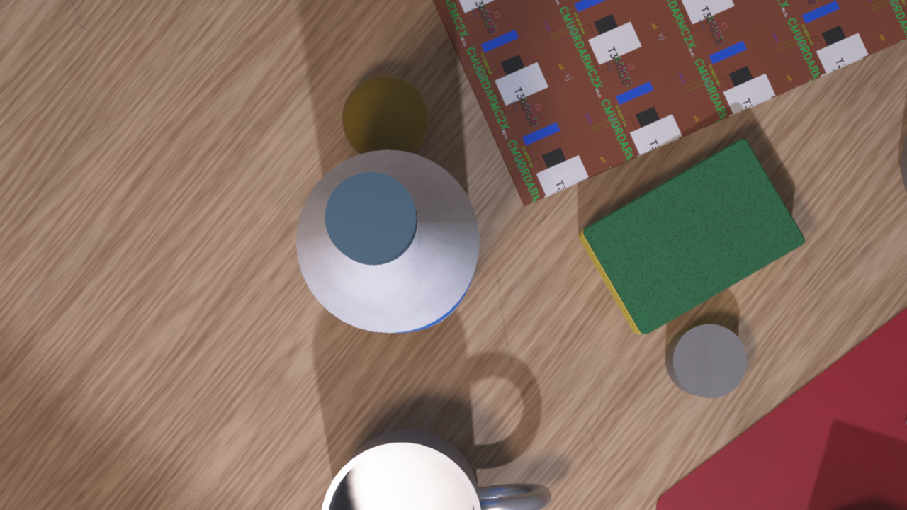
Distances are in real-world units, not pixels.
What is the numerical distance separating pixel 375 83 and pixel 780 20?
0.744 ft

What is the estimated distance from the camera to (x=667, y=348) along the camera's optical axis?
2.417 ft

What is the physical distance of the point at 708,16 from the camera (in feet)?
2.418

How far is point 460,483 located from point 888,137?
305mm

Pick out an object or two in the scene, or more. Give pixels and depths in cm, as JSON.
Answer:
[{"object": "sponge", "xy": [691, 237], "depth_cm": 70.7}, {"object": "ball", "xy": [385, 115], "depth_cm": 69.8}]

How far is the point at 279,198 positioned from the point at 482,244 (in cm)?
11.5

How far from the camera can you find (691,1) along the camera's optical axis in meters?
0.738

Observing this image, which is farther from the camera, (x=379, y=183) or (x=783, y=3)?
(x=783, y=3)

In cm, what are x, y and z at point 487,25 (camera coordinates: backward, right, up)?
(-73.7, 1.9, 12.7)

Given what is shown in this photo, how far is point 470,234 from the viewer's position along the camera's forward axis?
54.6 centimetres

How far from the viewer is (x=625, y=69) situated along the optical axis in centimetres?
73.5

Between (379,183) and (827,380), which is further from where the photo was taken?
(827,380)

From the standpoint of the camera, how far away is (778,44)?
0.736 m

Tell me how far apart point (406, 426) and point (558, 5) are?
247 mm

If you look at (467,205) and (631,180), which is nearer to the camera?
(467,205)

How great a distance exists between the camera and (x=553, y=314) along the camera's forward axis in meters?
0.739

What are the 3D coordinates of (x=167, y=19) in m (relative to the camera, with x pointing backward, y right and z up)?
(-0.748, -0.160, 0.132)

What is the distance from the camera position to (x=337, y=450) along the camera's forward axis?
734 mm
